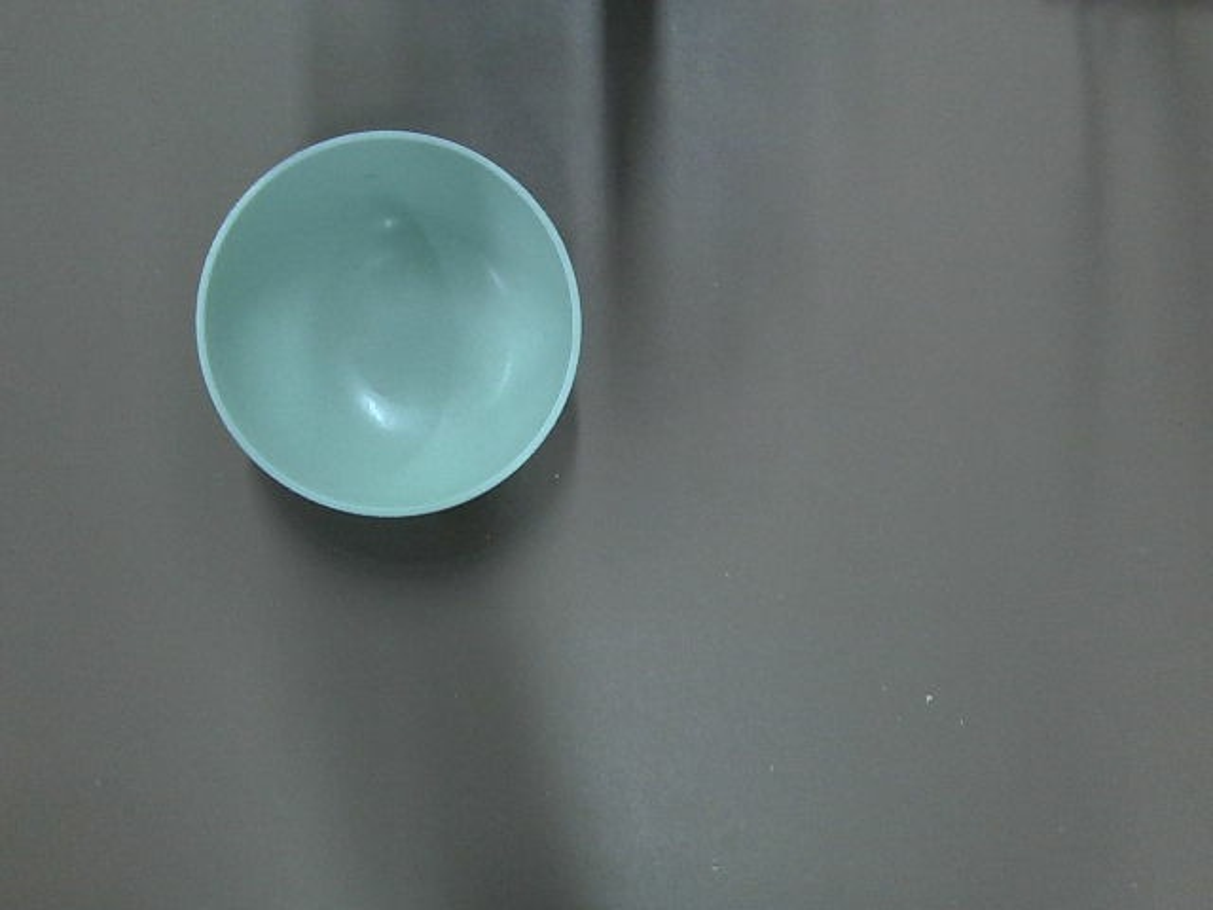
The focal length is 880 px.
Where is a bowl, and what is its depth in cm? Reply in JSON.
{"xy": [389, 308], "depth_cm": 36.2}
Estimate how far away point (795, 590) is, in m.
0.369
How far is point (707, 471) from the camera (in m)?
0.368
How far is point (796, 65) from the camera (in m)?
0.365
